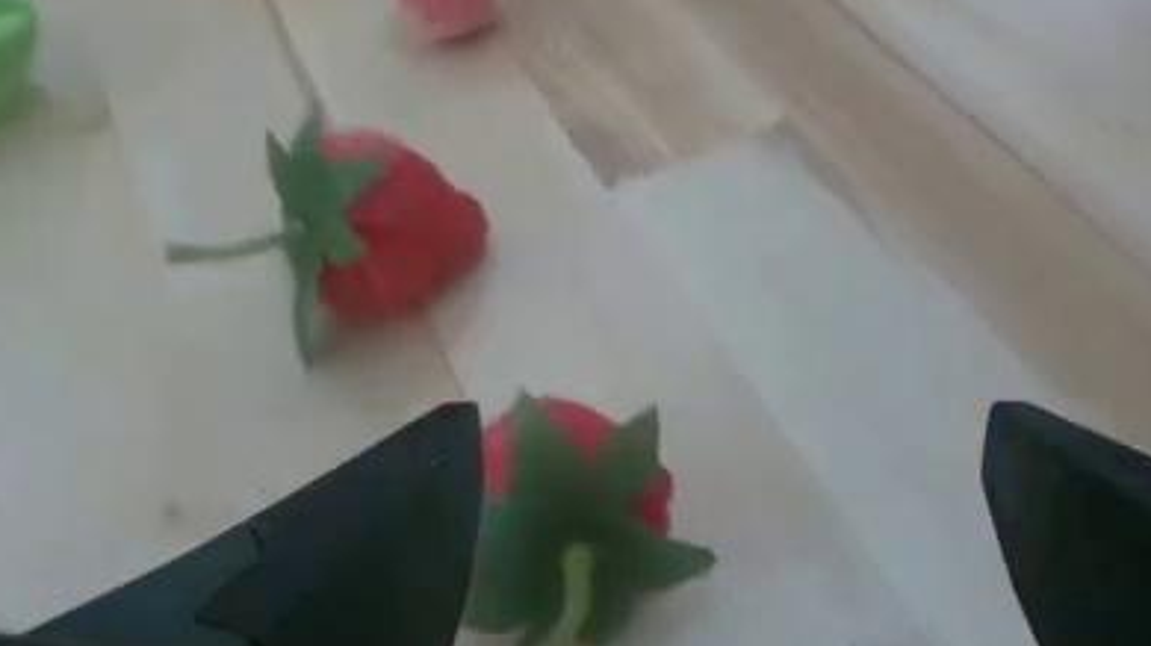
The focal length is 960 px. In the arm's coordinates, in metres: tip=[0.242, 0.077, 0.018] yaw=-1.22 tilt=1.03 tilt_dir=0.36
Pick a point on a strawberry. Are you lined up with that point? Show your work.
Strawberry: pixel (579, 550)
Spot straight below the gripper: (726, 581)
Gap right in the image ≈ -0.020 m
Gap up in the image ≈ -0.002 m
Image right, in the arm's axes = (cos(yaw), sin(yaw)) = (cos(-1.22), sin(-1.22)) = (0.344, -0.939)
Image up, in the arm's axes = (-sin(yaw), cos(yaw)) = (0.939, 0.344)
Move = gap right × image right + gap up × image up = -0.020 × (0.344, -0.939) + (-0.002) × (0.939, 0.344) = (-0.009, 0.018) m
Target = tip + move = (0.242, 0.077) + (-0.009, 0.018) = (0.233, 0.095) m
Distance to move = √((-0.009)² + 0.018²) = 0.02012 m
Lined up (within 0.02 m)? 0.02012 ≥ 0.02, so no
